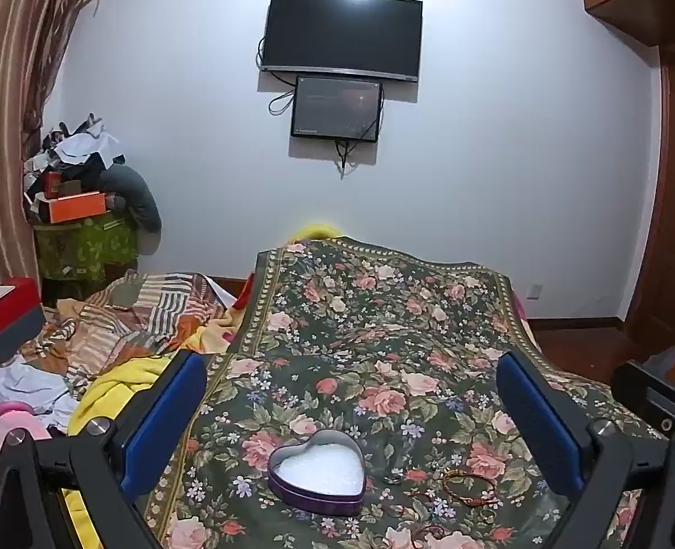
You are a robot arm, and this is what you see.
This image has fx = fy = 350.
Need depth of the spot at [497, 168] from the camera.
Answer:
158.4 cm
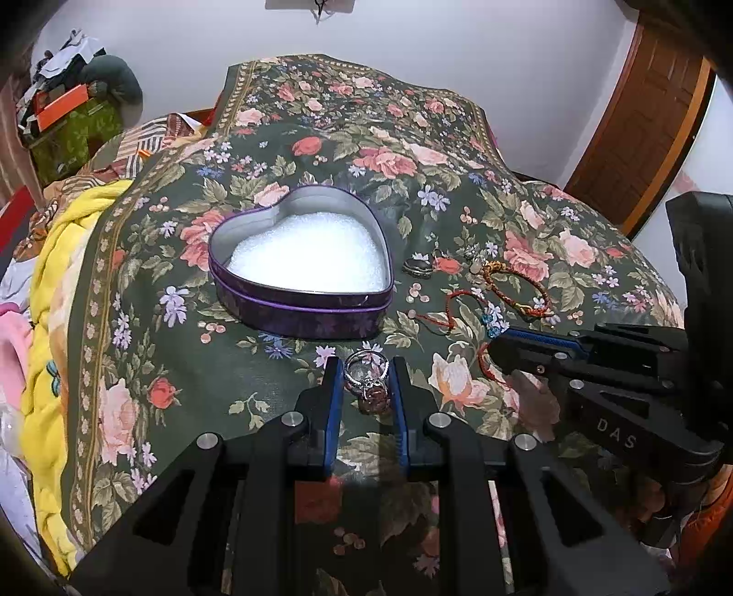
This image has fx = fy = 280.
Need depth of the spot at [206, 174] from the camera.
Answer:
20.6 cm
